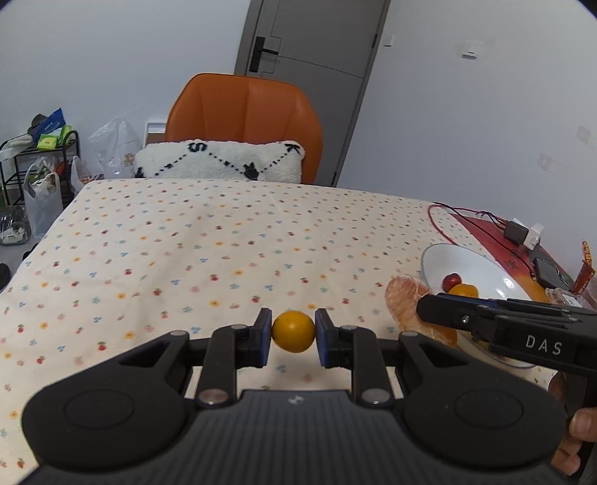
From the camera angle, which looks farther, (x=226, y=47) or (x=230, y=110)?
(x=226, y=47)

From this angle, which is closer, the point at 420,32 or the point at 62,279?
the point at 62,279

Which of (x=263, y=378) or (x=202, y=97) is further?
(x=202, y=97)

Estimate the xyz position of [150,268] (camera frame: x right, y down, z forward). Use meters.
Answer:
(-0.138, 0.018, 0.241)

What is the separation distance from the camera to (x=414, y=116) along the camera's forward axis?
1257 mm

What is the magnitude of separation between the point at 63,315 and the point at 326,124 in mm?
1885

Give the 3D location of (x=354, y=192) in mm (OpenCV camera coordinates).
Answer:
(113, -108, 512)

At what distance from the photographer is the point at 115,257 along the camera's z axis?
239 millimetres

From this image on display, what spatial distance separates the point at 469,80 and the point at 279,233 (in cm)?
120.6

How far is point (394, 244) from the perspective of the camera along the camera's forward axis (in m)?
0.38

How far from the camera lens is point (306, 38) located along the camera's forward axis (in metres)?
1.35

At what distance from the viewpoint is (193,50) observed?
1.24m

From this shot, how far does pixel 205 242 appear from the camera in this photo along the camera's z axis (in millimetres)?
294

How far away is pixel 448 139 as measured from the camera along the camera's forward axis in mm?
1064

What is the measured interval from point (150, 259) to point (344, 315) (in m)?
0.20

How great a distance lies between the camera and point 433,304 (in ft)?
0.56

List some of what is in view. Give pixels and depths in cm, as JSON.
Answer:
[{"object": "table", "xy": [187, 254], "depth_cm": 27.0}, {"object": "small round yellow-orange fruit", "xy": [293, 331], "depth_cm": 12.8}]

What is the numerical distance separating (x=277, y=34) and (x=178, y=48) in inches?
23.35
